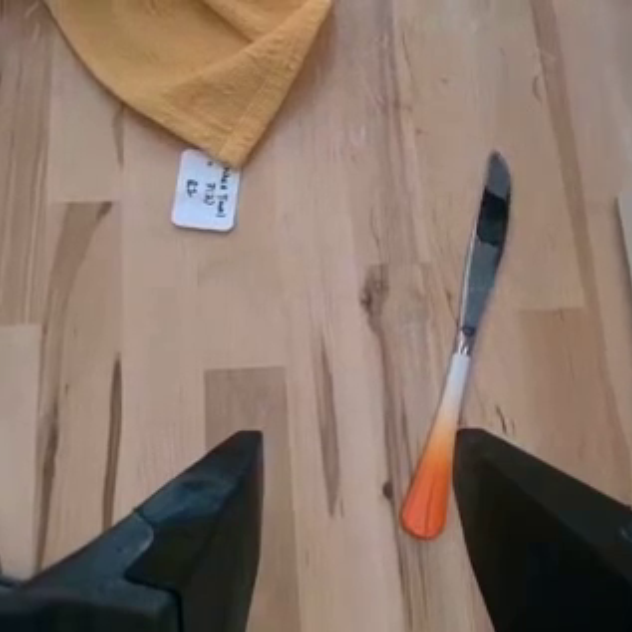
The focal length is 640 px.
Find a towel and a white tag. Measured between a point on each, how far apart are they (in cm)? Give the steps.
Towel: pixel (198, 58), depth ≈ 38.1 cm
White tag: pixel (208, 186), depth ≈ 37.4 cm
Difference in the image plane ≈ 7.8 cm
Depth difference = 38.1 − 37.4 = 0.7 cm
Distance = √(difference in the image plane² + depth difference²) = √(7.8² + 0.7²) = 7.8 cm
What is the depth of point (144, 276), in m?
0.359
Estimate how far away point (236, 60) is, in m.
0.363
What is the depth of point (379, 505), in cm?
33.4
